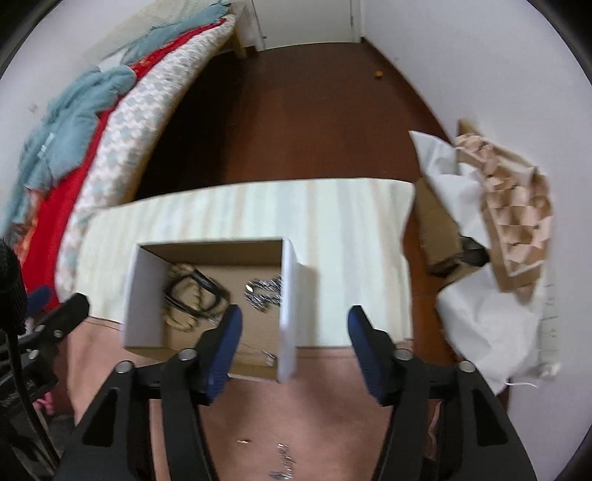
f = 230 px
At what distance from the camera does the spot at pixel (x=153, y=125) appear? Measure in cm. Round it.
About 49 centimeters.
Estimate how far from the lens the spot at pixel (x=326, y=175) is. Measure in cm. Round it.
It's about 84 centimeters away.
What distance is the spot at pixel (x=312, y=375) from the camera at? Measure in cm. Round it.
22 centimeters, roughly.
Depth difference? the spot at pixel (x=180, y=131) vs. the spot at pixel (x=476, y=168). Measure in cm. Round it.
Just about 61 centimeters.
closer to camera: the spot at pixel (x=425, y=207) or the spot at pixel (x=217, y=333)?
The spot at pixel (x=217, y=333), it seems.
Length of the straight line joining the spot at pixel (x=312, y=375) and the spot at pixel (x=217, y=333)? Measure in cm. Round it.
approx 17 centimeters
